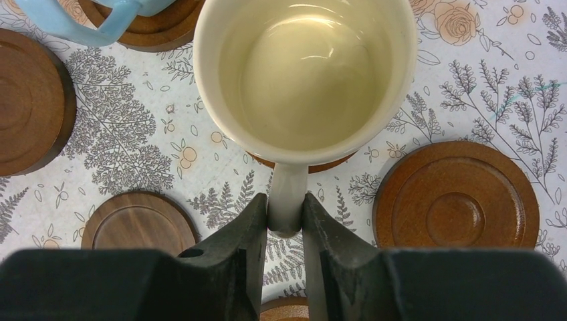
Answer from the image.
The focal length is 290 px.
Would a 4.2 cm advance of the TCP along its approach vector fall short of the light blue cup? Return a boolean.
True
How far ahead of the fingertips is the orange-brown coaster at pixel (455, 197), measured along the gripper's pointing direction? Answer in a sentence.
Measured along the approach axis, the fingertips are short of the orange-brown coaster at pixel (455, 197) by 2.9 cm.
Left or right of the gripper: the orange-brown coaster at pixel (455, 197)? Answer in a sentence.
The orange-brown coaster at pixel (455, 197) is positioned to the gripper's right.
